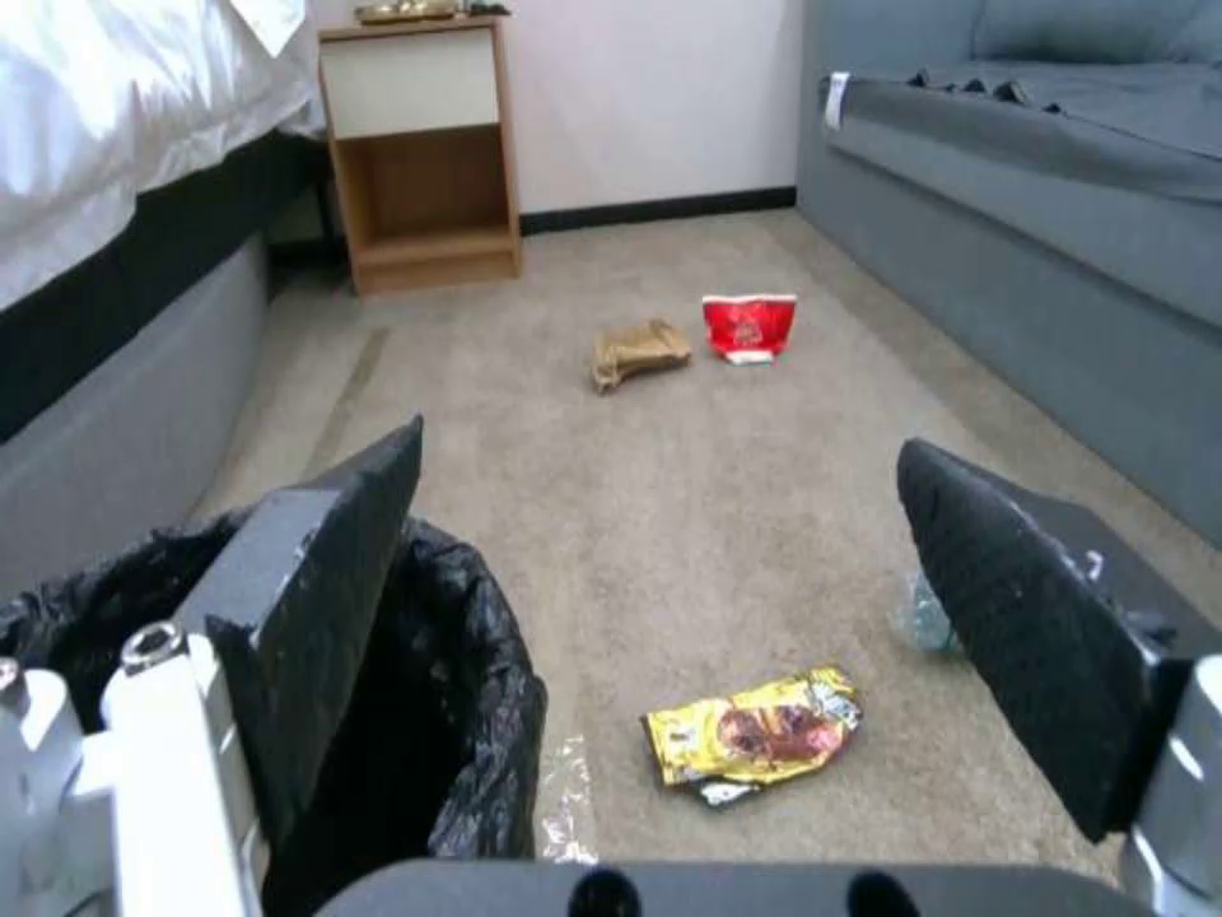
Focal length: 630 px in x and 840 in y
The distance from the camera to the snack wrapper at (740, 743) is 54 centimeters.
